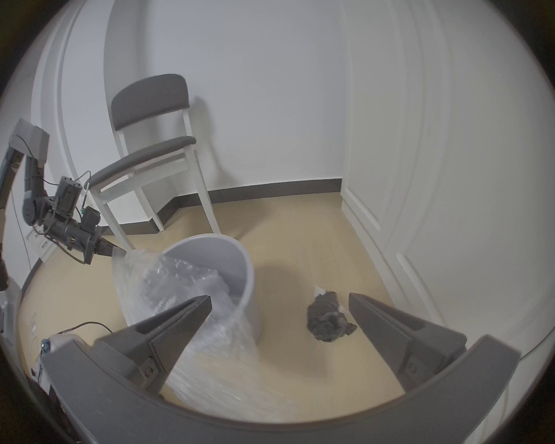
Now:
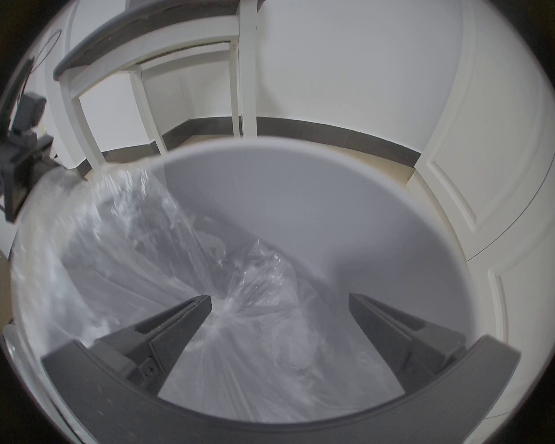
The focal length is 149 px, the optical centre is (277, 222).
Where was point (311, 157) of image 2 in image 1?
[215, 238]
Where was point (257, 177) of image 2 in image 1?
[203, 246]
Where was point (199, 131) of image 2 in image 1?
[183, 204]
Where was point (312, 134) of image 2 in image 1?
[264, 192]
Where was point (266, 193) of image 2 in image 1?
[208, 250]
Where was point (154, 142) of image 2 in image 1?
[152, 219]
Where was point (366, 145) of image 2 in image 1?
[306, 188]
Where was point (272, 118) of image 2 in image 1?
[231, 188]
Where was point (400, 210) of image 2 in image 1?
[236, 248]
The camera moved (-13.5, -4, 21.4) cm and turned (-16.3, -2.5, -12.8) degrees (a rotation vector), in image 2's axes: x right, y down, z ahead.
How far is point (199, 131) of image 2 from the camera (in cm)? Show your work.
In image 1: (183, 204)
Lens distortion: too large to triangulate
Depth by eye ≈ 67.0 cm
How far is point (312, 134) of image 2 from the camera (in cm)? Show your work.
In image 1: (264, 192)
Lens distortion: too large to triangulate
Depth by eye ≈ 61.9 cm
